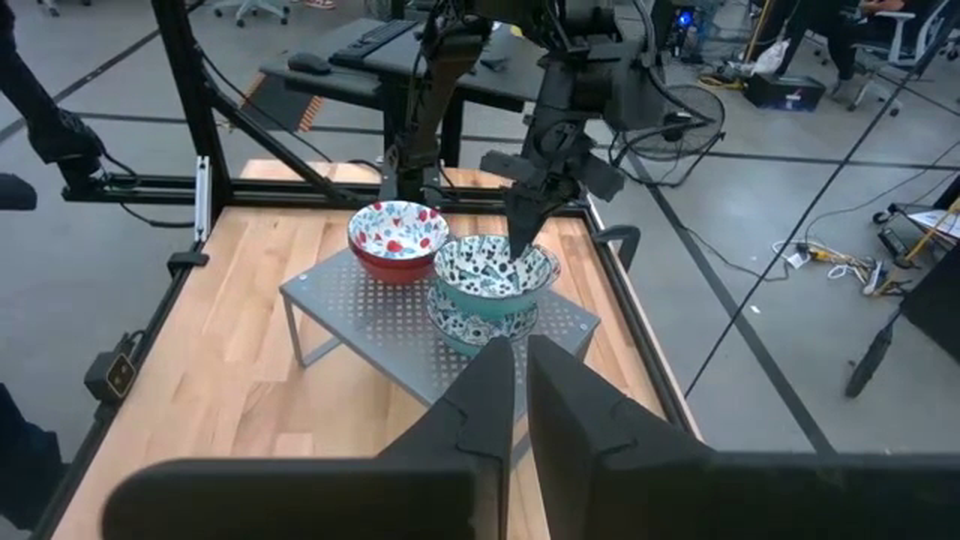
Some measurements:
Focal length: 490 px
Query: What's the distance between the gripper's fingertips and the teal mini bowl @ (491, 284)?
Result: roughly 0.41 m
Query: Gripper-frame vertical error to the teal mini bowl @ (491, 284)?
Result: You'd move 0.14 m down.
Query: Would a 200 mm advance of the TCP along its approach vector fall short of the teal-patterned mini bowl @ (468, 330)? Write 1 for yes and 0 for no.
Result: 1
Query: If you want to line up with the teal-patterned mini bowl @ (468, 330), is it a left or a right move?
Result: I'm going with left.
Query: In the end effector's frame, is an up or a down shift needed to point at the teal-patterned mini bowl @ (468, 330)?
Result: Move down.
